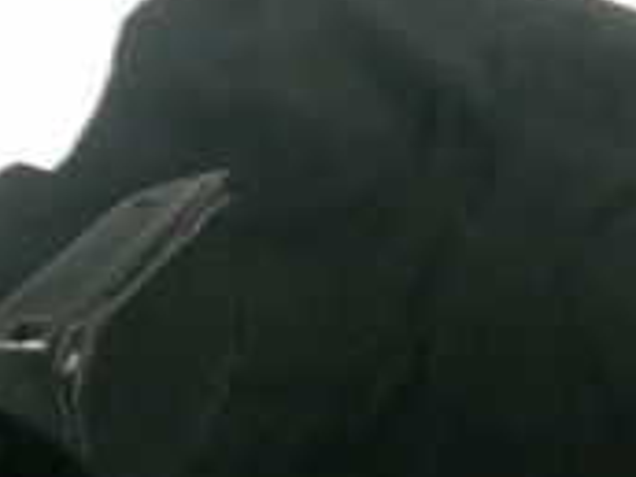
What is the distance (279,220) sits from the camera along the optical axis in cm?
27.6

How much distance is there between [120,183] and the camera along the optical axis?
0.964 feet

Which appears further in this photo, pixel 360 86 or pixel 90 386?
pixel 360 86

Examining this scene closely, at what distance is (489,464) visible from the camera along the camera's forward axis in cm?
22.4

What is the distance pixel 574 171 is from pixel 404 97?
0.070 m

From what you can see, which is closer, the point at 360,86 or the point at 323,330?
the point at 323,330

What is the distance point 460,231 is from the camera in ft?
0.866

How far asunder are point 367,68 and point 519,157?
7.1cm

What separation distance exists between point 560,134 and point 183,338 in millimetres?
223

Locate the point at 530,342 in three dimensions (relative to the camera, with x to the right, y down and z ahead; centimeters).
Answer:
(6.5, 3.2, 24.0)

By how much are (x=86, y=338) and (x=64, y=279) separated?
0.033ft

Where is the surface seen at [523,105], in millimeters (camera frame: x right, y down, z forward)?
(76, -49, 289)

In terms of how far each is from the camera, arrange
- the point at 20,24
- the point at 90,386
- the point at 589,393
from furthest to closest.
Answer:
the point at 20,24
the point at 589,393
the point at 90,386

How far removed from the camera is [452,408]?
0.234 meters

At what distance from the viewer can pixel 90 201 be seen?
0.953 ft

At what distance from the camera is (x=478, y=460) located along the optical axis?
0.225 meters

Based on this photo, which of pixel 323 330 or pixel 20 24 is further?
pixel 20 24

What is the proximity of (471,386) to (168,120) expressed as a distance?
0.148m

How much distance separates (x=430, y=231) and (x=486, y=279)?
0.025m

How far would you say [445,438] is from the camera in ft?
0.755

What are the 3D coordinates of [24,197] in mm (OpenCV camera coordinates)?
(-97, -15, 299)

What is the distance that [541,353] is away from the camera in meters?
0.238

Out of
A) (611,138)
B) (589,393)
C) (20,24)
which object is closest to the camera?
(589,393)
